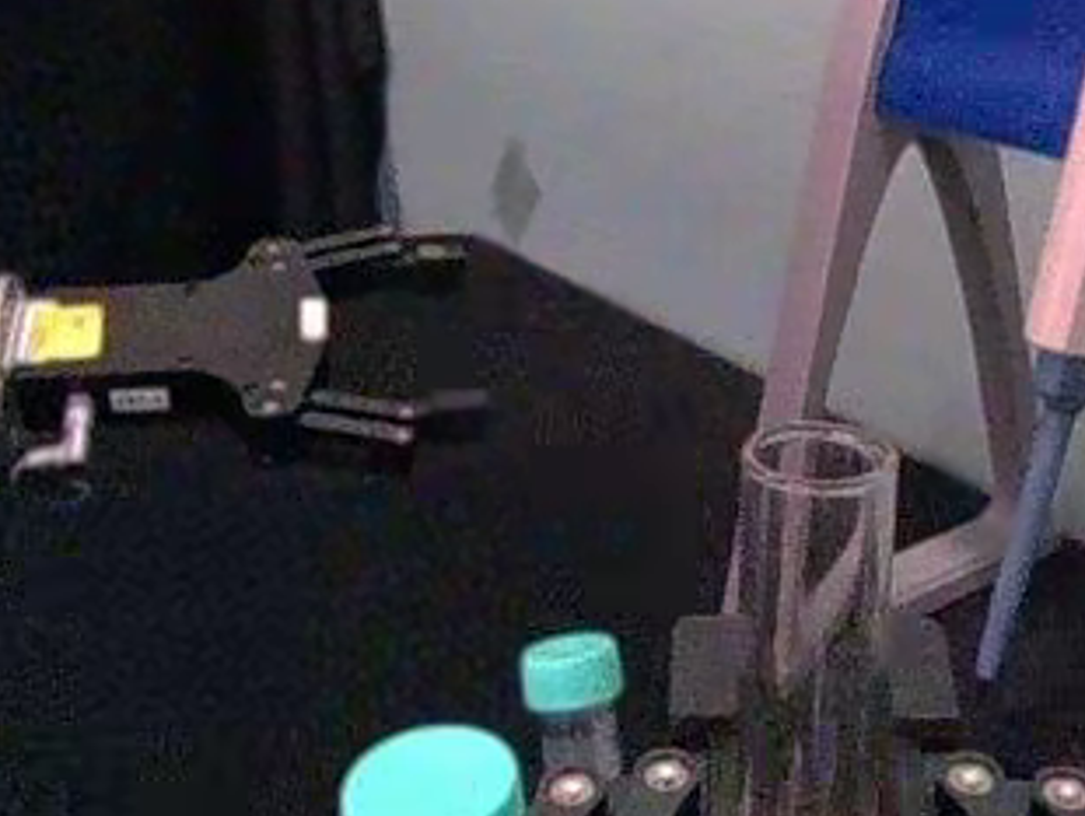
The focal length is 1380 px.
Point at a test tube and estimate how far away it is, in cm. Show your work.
Position in the image: (834, 737)
Opposite edges: (747, 675), (887, 680)
Span in pixels = sqrt((887 - 747)^2 + (680 - 675)^2) = 140 px
Actual span ≈ 1.5 cm
Depth = focal length * actual span / span in pixels = 1380 * 1.5 / 140 = 14.8 cm
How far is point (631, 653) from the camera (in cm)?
51.7
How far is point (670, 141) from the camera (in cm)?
79.3
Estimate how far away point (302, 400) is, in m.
0.443
